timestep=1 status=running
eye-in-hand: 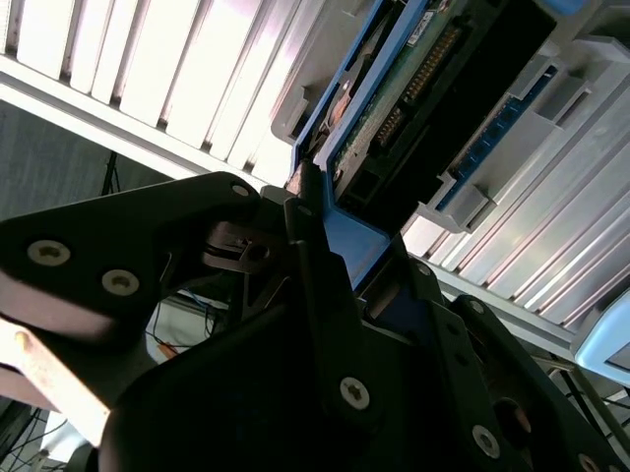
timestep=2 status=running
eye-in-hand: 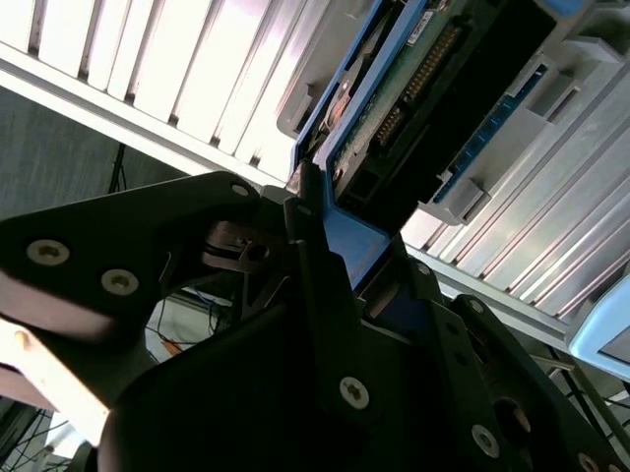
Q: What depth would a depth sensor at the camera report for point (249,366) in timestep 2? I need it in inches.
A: The camera is 2.8in from point (249,366) in timestep 2.
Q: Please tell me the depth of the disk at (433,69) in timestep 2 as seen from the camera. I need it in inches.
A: Estimated at 4.5in.
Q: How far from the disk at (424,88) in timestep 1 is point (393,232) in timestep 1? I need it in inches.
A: 1.9in
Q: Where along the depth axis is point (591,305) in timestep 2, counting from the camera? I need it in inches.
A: Maybe 16.4in.
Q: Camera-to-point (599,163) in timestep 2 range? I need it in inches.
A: Depth: 14.3in.
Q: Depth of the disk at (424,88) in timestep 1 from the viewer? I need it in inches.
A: I'd say 4.5in.
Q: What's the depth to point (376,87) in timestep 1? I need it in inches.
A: Estimated at 5.6in.
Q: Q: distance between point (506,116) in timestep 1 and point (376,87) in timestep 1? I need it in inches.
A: That's roughly 8.2in.
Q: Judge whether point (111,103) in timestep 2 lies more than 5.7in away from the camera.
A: Yes
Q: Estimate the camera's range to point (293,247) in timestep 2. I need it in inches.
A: The camera is 4.0in from point (293,247) in timestep 2.
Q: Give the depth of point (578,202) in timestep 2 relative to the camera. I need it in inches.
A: About 15.1in.
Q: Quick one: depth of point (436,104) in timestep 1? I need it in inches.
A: About 4.6in.
